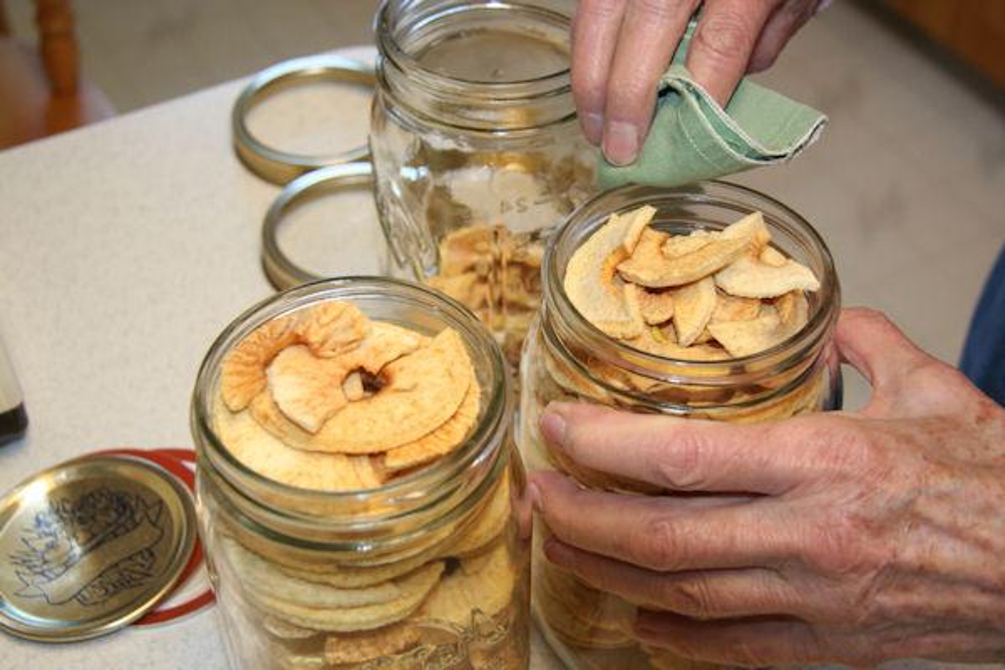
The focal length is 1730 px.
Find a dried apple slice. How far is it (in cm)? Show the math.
Pixel: (389, 406)
Endpoints: (292, 446), (473, 369)
Apparent size = √((473 - 292)² + (446 - 369)²) = 197 px
Real size ≈ 5.6 cm
Depth = focal length × real size / apparent size = 1730 × 5.6 / 197 = 49.2 cm
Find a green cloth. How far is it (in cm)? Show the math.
Pixel: (714, 133)
Endpoints: (600, 158), (823, 114)
Apparent size = √((823 - 600)² + (158 - 114)²) = 227 px
Real size ≈ 7.4 cm
Depth = focal length × real size / apparent size = 1730 × 7.4 / 227 = 56.4 cm
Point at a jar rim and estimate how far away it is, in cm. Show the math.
Pixel: (352, 288)
Endpoints: (198, 379), (510, 396)
Apparent size = √((510 - 198)² + (396 - 379)²) = 312 px
Real size ≈ 9.0 cm
Depth = focal length × real size / apparent size = 1730 × 9.0 / 312 = 49.9 cm
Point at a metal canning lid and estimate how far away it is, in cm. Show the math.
Pixel: (283, 81)
Endpoints: (248, 168), (342, 57)
Apparent size = √((342 - 248)² + (168 - 57)²) = 145 px
Real size ≈ 7.0 cm
Depth = focal length × real size / apparent size = 1730 × 7.0 / 145 = 83.5 cm
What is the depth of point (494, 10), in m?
0.685
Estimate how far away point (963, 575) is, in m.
0.523
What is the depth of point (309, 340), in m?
0.509
